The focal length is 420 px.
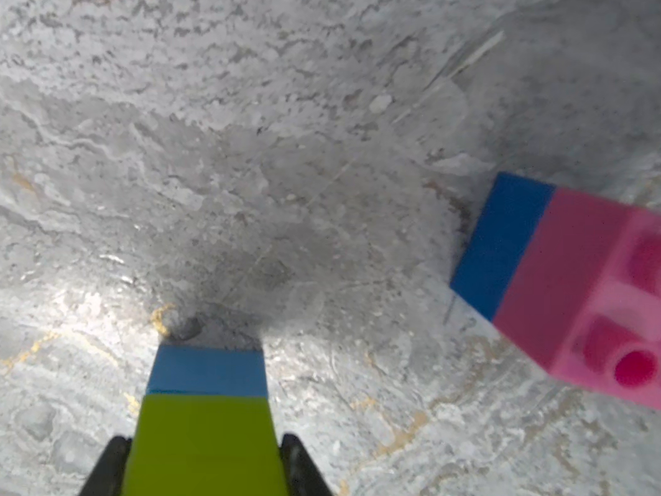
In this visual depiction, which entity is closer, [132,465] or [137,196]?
[132,465]

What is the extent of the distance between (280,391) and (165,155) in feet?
0.237

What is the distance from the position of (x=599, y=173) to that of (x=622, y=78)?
0.021 metres

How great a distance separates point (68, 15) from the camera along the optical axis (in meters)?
0.085

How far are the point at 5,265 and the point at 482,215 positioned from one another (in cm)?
12.9

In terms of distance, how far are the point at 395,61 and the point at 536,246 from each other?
0.161 ft

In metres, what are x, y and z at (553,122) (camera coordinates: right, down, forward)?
(0.051, -0.029, 0.120)

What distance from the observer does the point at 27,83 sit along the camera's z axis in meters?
0.086

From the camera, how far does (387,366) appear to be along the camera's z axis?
0.131m

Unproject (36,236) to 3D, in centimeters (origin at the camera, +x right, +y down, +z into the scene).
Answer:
(-7.9, -0.3, 9.7)

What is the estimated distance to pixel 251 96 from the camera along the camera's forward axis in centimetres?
10.1

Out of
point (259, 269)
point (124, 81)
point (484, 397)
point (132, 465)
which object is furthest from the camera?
point (484, 397)

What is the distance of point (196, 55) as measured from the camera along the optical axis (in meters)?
0.095

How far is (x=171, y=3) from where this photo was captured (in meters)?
0.090

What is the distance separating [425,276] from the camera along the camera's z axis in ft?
0.410

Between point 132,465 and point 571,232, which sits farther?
point 571,232

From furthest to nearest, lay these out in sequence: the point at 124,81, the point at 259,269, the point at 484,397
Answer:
the point at 484,397
the point at 259,269
the point at 124,81

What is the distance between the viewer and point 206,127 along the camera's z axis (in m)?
0.100

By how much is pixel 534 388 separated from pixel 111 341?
122 millimetres

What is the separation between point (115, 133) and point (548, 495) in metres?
0.162

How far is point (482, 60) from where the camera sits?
0.366 ft

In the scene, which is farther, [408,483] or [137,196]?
[408,483]

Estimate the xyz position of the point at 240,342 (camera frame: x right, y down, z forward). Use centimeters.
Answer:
(-2.6, 2.5, 11.9)
